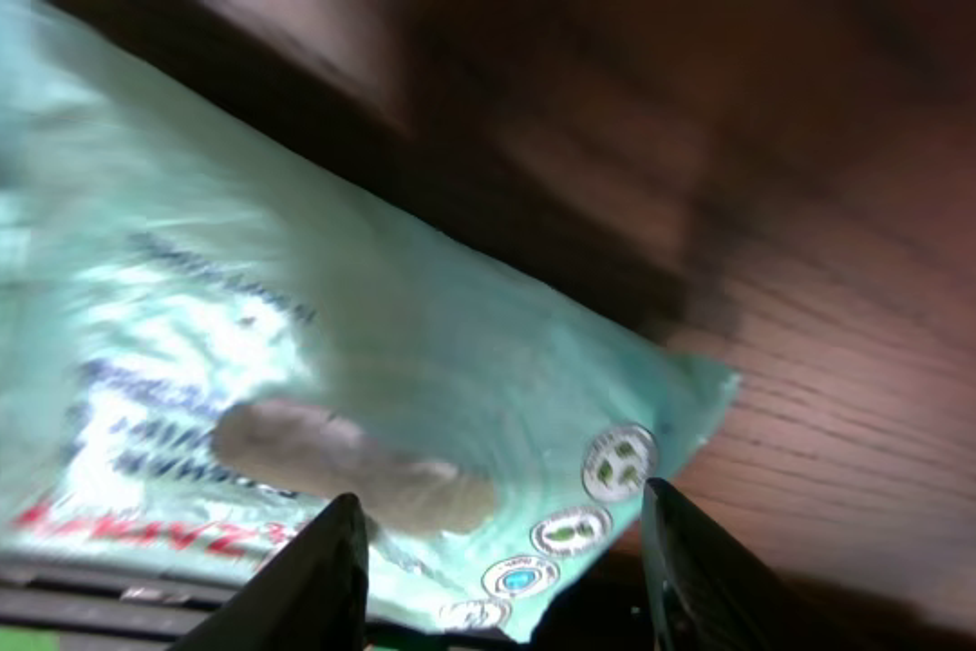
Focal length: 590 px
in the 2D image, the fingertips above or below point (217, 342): Below
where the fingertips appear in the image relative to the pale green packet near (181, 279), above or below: Below
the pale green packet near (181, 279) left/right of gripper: Left
